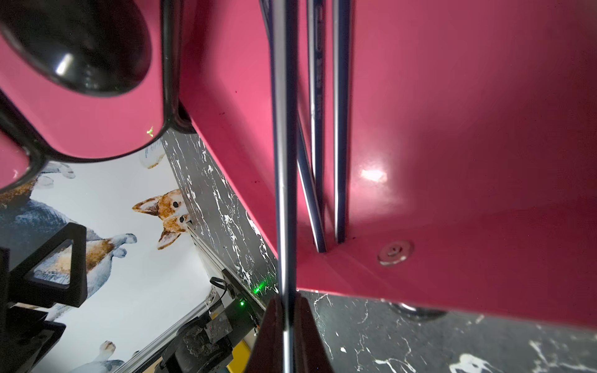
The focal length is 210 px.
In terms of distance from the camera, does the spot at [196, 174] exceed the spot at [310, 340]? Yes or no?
Yes

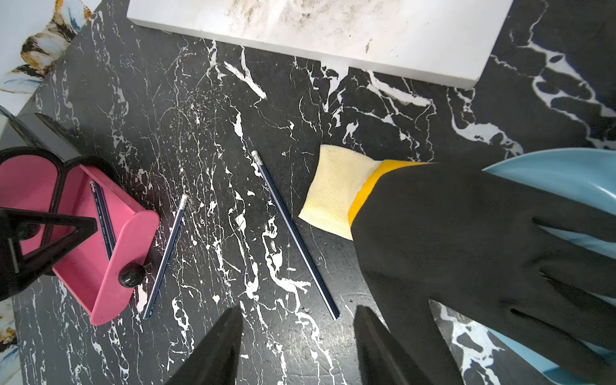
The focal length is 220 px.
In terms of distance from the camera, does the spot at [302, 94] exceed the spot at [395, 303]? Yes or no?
Yes

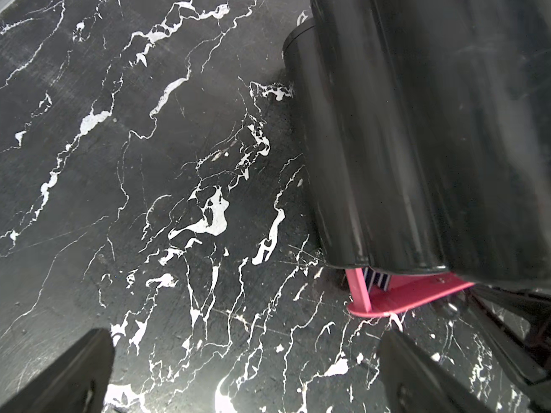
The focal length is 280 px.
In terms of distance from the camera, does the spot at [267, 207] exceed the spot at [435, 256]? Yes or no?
Yes

